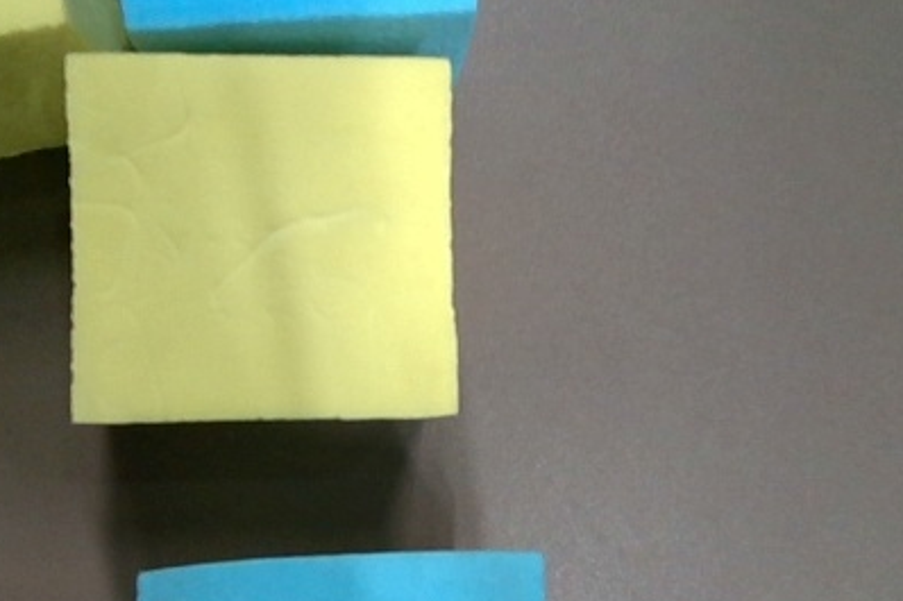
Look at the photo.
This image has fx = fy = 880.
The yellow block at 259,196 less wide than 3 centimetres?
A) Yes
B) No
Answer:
B)
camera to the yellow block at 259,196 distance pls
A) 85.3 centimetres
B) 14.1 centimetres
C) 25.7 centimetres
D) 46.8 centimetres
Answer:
B)
